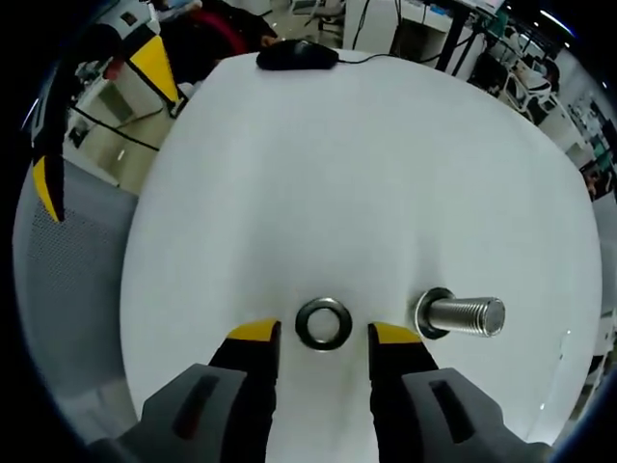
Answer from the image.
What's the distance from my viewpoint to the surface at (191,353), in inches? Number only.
4.5

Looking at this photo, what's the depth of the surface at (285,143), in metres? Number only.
0.159

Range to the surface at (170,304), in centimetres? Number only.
12.3

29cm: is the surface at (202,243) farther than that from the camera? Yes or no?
no

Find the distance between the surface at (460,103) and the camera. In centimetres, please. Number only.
18.5

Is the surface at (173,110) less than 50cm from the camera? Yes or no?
no

